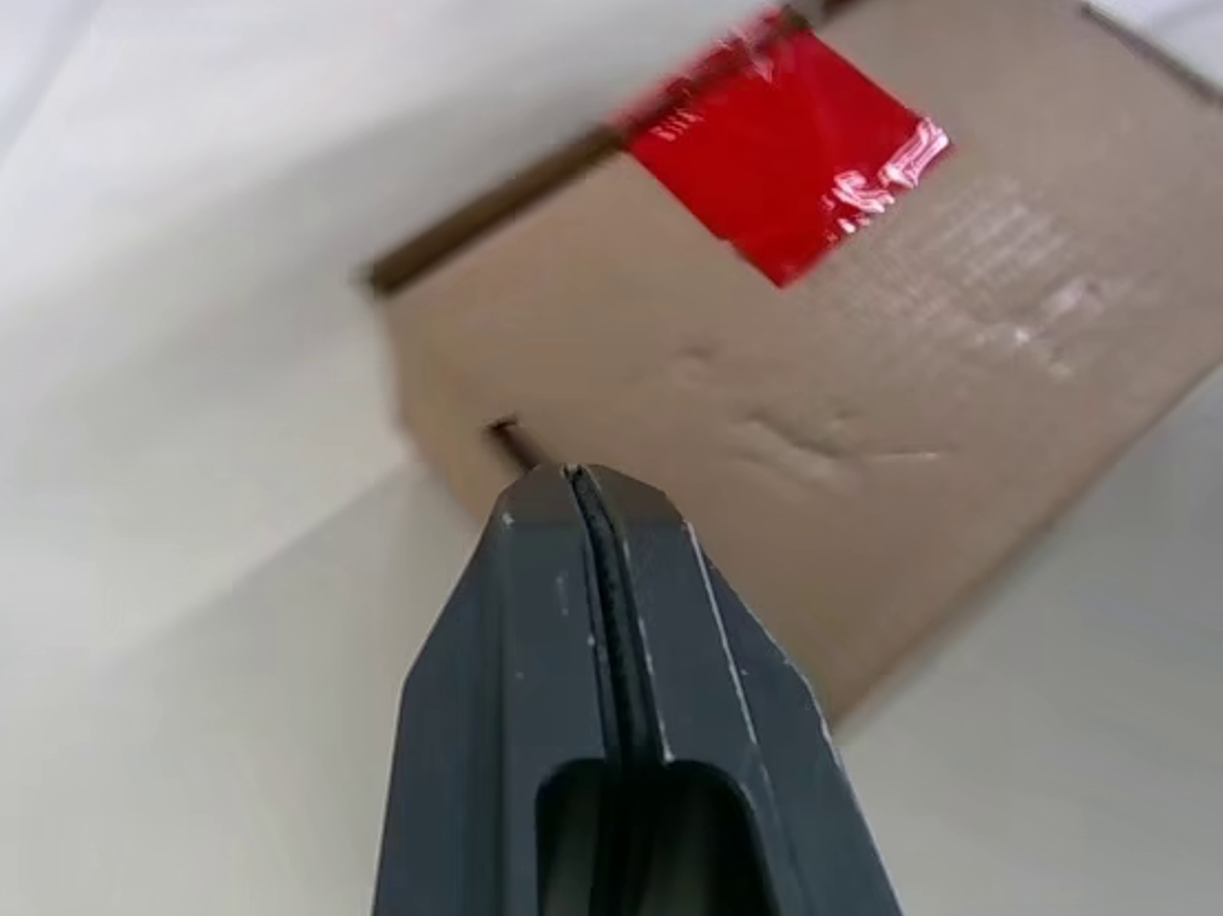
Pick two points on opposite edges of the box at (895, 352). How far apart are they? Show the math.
Real span ≈ 9.0 cm
Endpoints: (655, 95), (1052, 521)
Span in the image = √((1052 − 655)² + (521 − 95)²) = 582 px
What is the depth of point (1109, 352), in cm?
12.1
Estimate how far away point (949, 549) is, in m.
0.110
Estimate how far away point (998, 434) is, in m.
0.117
